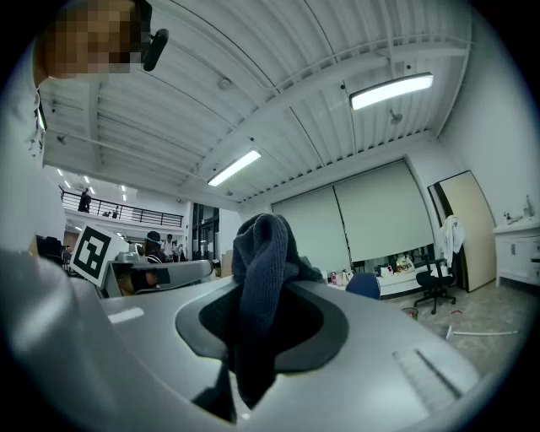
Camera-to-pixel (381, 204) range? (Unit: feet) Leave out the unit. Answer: 7.1
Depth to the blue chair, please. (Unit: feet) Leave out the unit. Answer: 4.1
